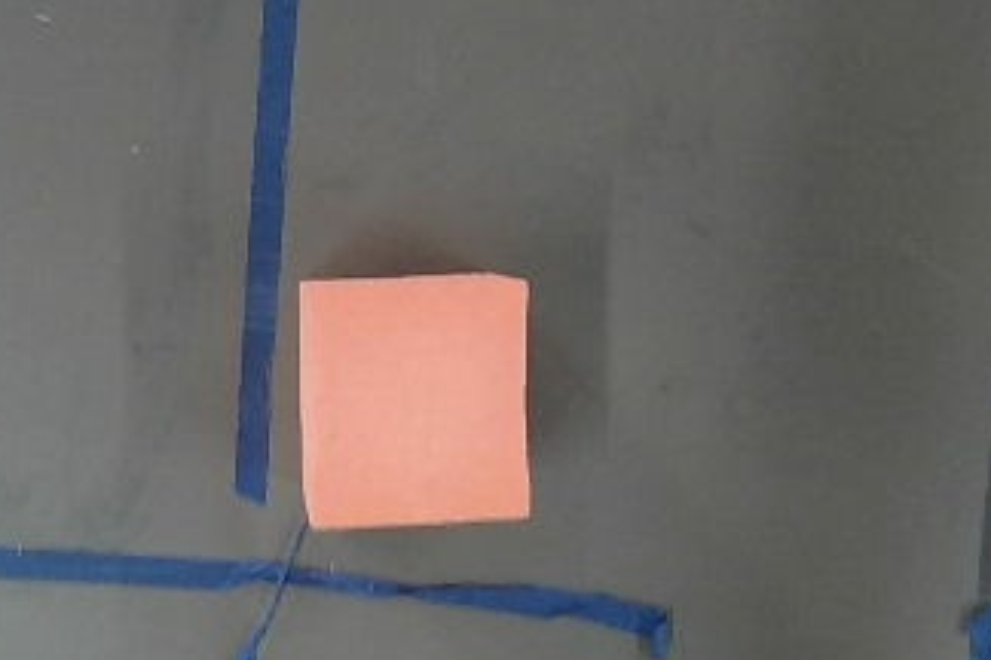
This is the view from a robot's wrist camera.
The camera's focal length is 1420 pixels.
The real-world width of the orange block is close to 5.9cm.
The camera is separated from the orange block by 37.5cm.
